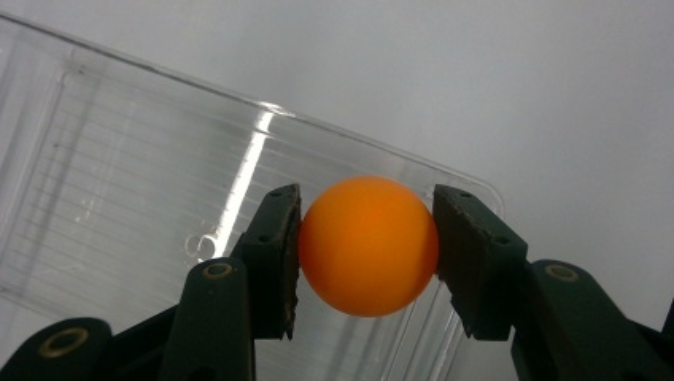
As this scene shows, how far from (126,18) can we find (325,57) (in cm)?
13.6

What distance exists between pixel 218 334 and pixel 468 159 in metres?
0.176

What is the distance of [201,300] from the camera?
0.058m

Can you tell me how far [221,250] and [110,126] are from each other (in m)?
0.109

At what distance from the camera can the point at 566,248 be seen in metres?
0.189

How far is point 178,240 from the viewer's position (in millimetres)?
213

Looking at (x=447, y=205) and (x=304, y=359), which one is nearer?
(x=447, y=205)

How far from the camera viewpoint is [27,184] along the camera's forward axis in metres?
0.226

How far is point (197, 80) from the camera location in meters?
0.216

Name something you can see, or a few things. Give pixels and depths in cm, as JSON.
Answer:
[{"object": "orange ball", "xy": [367, 243], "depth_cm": 7.8}]

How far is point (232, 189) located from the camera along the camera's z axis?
210 millimetres

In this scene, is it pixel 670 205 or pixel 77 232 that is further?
pixel 77 232

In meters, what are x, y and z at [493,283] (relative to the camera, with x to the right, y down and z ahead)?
(0.031, 0.018, 0.067)

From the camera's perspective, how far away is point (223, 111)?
8.37 inches

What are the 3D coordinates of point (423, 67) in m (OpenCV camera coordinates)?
(0.050, -0.072, 0.201)

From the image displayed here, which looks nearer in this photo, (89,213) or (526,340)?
(526,340)

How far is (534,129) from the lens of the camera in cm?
19.3
